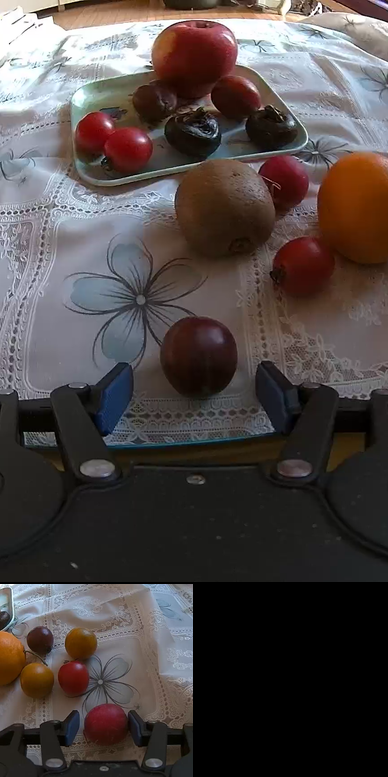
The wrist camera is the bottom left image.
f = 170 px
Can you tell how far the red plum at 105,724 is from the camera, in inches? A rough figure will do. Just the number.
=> 5
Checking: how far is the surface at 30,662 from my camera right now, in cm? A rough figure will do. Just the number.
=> 21
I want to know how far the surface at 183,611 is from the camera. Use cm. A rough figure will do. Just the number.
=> 23
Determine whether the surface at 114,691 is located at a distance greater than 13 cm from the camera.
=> yes
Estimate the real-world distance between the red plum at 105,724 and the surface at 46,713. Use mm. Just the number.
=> 72
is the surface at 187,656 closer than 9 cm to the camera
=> no
